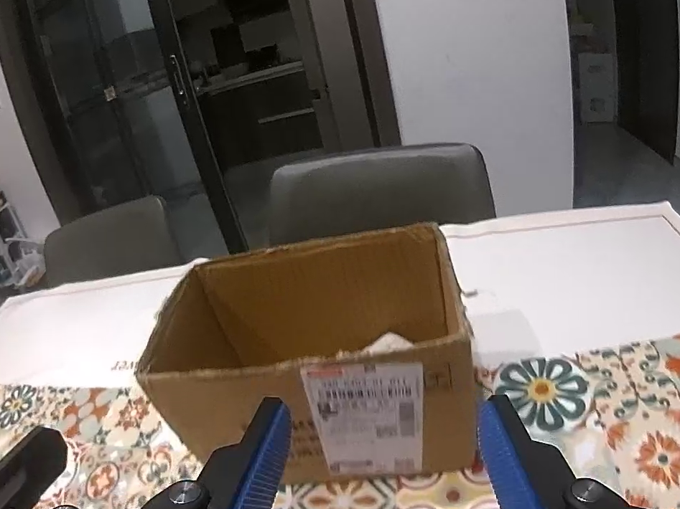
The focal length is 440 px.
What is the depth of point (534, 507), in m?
0.076
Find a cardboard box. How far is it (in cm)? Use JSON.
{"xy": [278, 321], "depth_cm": 42.0}
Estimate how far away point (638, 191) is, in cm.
212.3
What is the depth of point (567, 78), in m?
1.217
